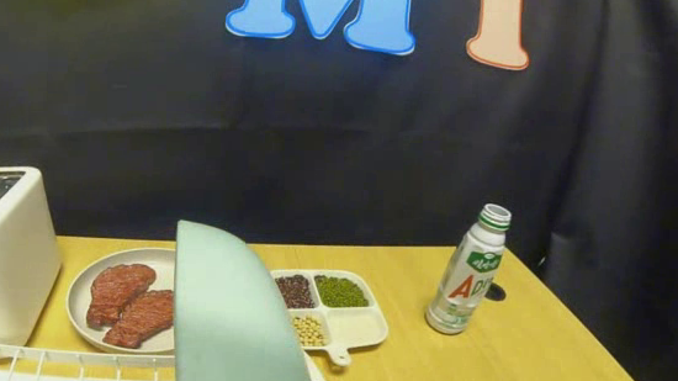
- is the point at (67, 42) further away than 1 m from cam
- no
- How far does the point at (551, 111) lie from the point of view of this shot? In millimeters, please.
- 864 mm
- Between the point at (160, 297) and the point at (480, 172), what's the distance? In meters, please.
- 0.706 m
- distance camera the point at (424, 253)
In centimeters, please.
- 66.2 cm
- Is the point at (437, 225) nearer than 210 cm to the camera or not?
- yes
